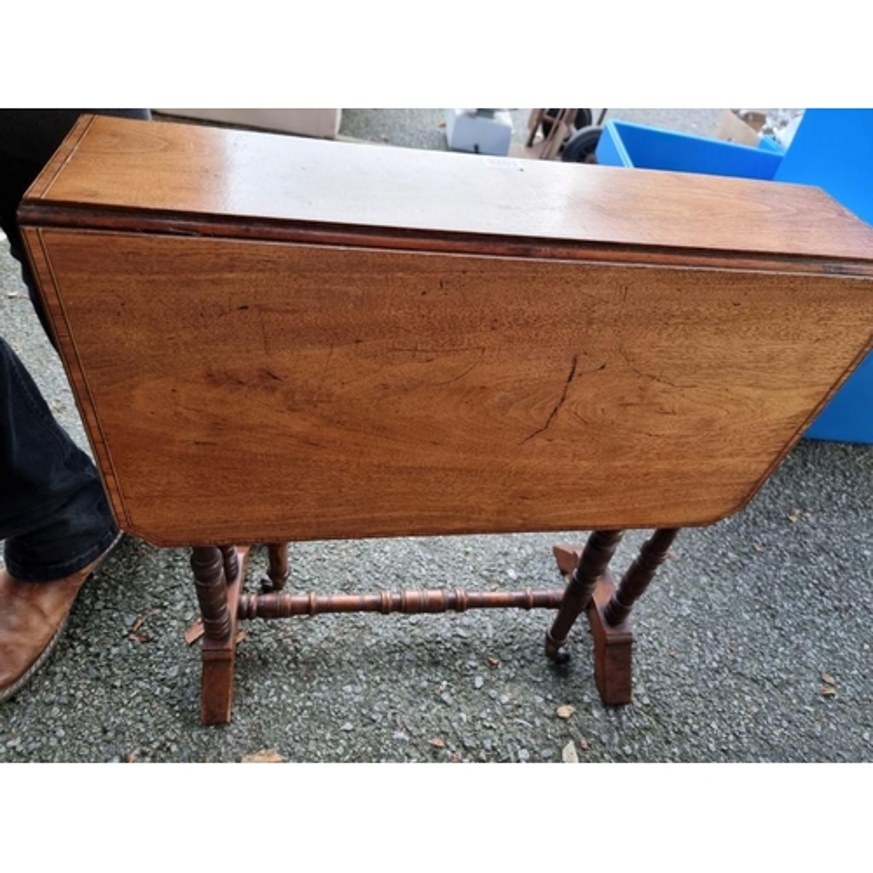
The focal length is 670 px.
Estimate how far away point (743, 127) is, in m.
2.843
